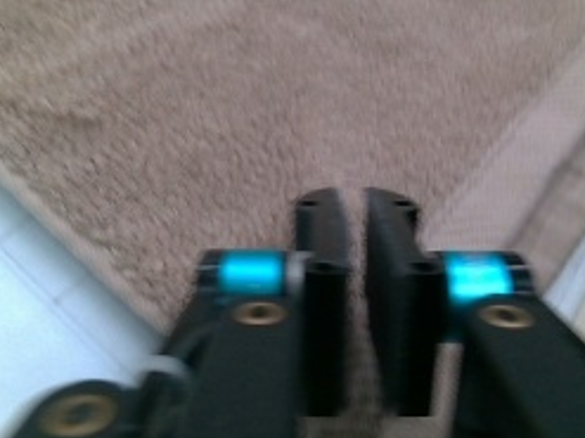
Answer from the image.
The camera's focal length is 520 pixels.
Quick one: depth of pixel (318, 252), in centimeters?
Around 8 cm
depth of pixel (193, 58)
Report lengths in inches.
Around 6 in
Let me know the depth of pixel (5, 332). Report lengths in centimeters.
Around 12 cm
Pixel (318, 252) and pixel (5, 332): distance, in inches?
Around 3 in
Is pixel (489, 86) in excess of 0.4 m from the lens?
Nope
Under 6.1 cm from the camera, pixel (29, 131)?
Nope
